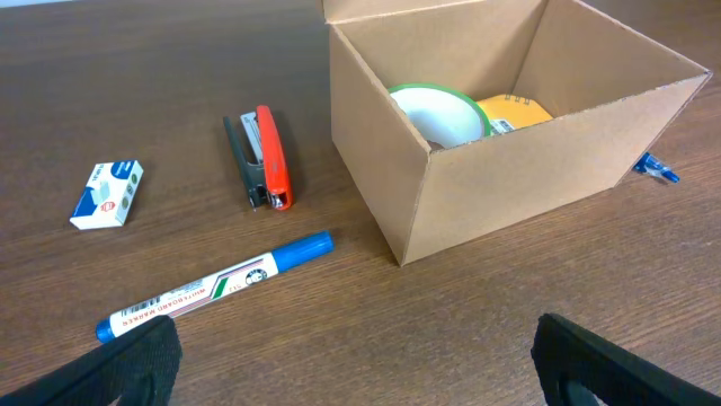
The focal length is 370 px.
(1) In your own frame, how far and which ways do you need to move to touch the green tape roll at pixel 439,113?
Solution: 6.2 centimetres to the right, 0.9 centimetres up and 22.1 centimetres forward
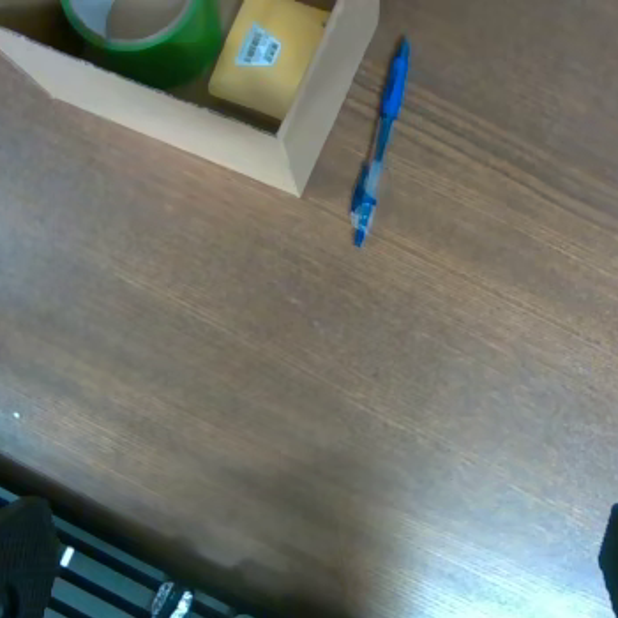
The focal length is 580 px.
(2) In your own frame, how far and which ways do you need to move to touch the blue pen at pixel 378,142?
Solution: 2.9 centimetres to the right, 1.8 centimetres up and 32.7 centimetres forward
